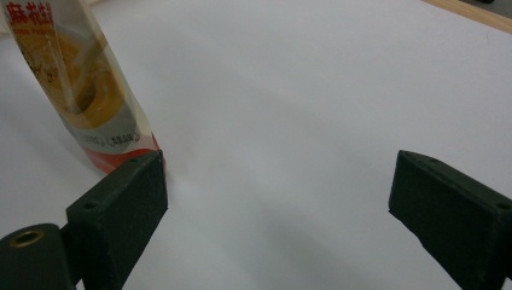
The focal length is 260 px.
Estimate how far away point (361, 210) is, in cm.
16.0
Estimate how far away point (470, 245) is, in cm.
6.5
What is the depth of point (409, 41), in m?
0.264
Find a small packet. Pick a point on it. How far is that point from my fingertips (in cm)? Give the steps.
Where the fingertips would meet: at (276, 160), depth ≈ 11.2 cm
Small packet: at (56, 32), depth ≈ 10.3 cm
Forward = object depth − fingertip depth = 10.3 − 11.2 = -0.9 cm
Right of the fingertips ≈ -8.7 cm
Down from the fingertips ≈ -5.1 cm
Distance = √(forward² + right² + down²) = √((-0.9)² + (-8.7)² + (-5.1)²) = 10.1 cm
